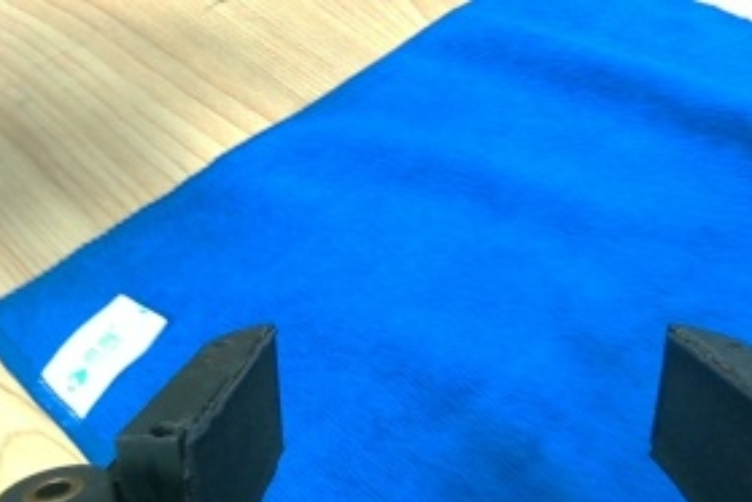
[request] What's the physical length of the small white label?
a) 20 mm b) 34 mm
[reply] b
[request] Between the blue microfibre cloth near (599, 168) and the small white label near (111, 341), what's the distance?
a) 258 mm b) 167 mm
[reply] b
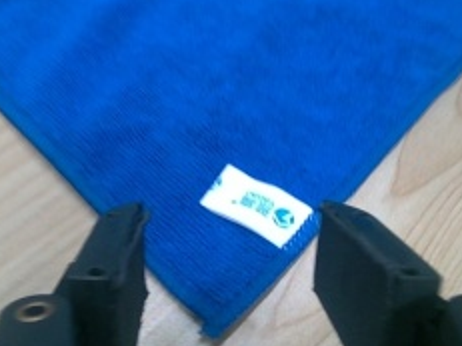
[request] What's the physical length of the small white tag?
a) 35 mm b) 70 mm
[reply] a
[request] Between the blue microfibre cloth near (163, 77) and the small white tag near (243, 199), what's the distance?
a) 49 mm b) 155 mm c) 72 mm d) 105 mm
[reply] c
